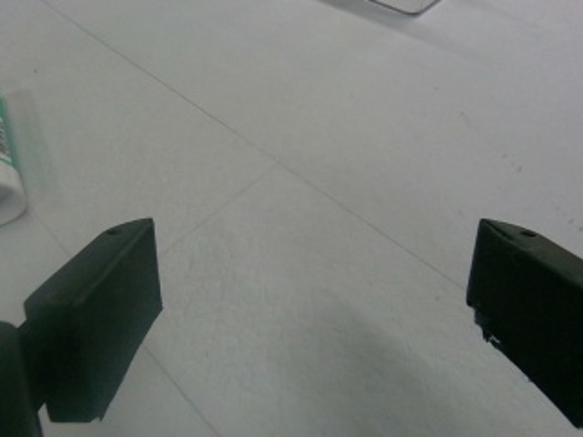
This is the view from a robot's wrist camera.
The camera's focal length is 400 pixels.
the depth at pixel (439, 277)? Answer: approximately 0.152 m
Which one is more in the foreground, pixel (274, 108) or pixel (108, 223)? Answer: pixel (108, 223)
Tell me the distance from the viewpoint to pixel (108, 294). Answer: approximately 0.071 m
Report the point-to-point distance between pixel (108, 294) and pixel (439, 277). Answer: approximately 0.121 m
